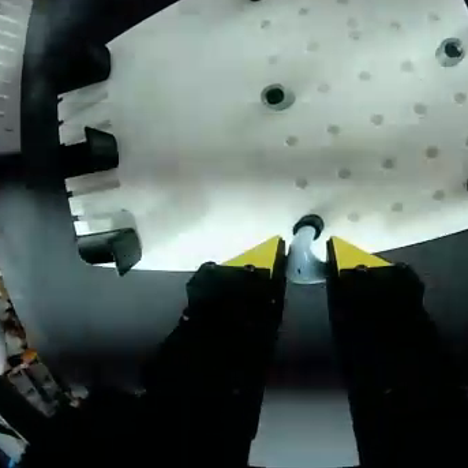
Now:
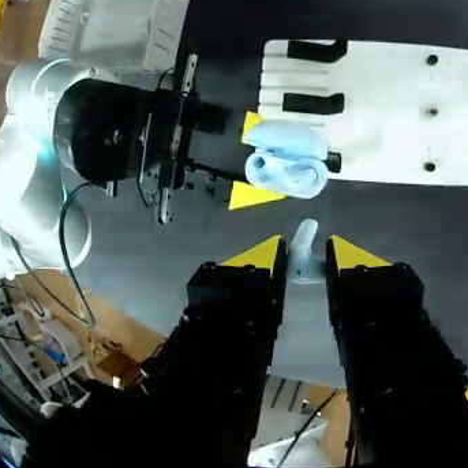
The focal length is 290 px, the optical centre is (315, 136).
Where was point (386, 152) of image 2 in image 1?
[215, 211]
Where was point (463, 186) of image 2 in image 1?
[414, 244]
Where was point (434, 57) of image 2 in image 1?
out of view
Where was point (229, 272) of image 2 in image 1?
on the gripper
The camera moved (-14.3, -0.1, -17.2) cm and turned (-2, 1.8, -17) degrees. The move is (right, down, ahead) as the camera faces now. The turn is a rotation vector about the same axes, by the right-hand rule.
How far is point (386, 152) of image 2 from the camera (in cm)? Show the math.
Same point in image 1: (215, 211)
Lens distortion: too large to triangulate
Depth by eye: about 31.2 cm
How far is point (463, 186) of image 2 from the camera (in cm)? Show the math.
Same point in image 1: (414, 244)
Lens distortion: too large to triangulate
Depth by eye: about 30.0 cm
